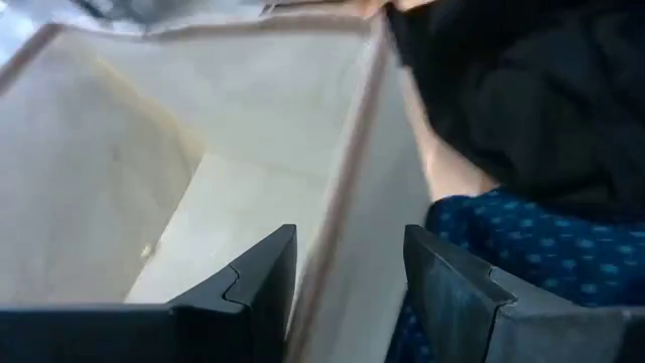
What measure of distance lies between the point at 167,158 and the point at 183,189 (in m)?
0.05

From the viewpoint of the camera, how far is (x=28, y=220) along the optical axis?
0.936ft

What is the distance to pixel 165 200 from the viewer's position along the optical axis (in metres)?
0.40

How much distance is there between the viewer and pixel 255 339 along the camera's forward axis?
6.2 centimetres

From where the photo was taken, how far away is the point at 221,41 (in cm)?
19.2

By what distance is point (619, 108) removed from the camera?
0.23 metres

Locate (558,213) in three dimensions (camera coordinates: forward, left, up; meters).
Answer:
(0.215, -0.156, -0.019)

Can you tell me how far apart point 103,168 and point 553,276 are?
0.39 meters

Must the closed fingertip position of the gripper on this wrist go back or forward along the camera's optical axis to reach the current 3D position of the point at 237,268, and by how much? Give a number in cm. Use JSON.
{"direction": "back", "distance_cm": 3.7}

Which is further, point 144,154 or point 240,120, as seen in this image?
point 144,154

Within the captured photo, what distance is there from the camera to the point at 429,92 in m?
0.33

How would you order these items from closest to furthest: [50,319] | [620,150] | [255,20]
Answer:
[50,319], [255,20], [620,150]

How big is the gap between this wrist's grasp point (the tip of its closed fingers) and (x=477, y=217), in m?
0.15

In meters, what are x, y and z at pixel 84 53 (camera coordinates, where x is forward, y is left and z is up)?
(0.285, 0.213, 0.116)

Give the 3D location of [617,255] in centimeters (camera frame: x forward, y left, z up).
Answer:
(18.7, -17.0, -4.1)

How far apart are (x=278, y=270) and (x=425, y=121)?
11.38 inches

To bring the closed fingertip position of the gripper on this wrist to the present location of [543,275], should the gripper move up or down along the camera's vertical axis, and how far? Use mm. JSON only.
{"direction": "down", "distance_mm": 36}

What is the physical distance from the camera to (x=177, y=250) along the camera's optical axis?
386 millimetres

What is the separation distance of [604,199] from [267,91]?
9.14 inches

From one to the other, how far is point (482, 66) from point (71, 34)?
356mm

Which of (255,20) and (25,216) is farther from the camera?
(25,216)

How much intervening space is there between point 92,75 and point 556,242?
0.39 meters

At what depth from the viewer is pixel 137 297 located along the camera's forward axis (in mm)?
378

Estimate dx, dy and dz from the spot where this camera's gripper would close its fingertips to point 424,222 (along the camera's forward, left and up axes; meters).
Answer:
(0.139, -0.066, -0.009)

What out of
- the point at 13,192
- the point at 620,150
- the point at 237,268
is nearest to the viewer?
the point at 237,268

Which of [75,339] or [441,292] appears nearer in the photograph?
[75,339]

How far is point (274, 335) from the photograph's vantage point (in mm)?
76
